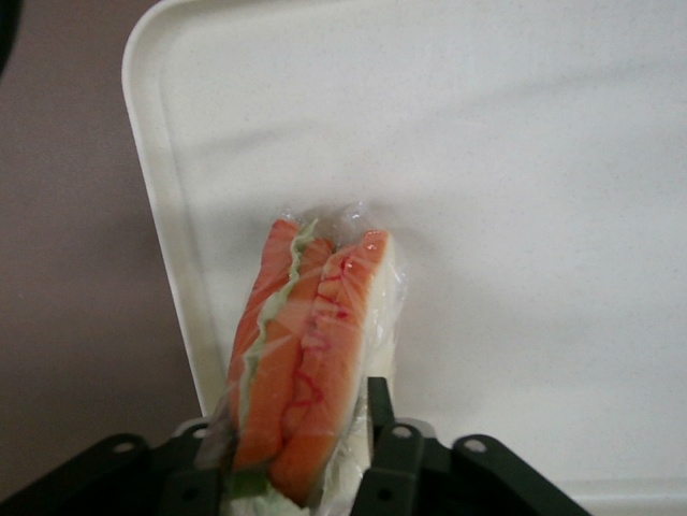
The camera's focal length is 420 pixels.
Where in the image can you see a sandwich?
[307, 344]
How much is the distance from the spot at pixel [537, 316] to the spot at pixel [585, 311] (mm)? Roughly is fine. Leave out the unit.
22
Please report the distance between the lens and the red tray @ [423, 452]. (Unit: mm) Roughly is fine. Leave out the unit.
no red tray visible
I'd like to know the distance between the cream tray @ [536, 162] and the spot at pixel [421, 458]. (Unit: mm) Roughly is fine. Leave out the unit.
133
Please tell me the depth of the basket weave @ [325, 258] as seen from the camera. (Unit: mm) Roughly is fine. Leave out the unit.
basket weave not found
